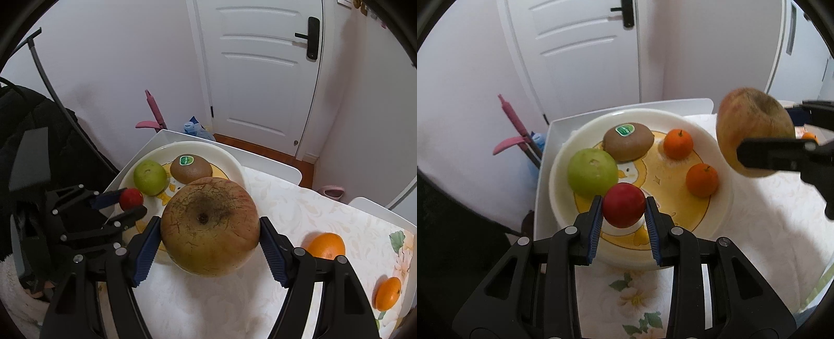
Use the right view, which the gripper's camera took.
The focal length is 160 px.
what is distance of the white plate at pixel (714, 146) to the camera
roughly 17.5 centimeters
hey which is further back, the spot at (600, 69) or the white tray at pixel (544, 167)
the spot at (600, 69)
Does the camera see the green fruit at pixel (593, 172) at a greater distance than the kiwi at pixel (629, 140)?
no
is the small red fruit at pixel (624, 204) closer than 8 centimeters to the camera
no
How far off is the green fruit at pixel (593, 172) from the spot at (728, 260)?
roughly 12.1 centimeters
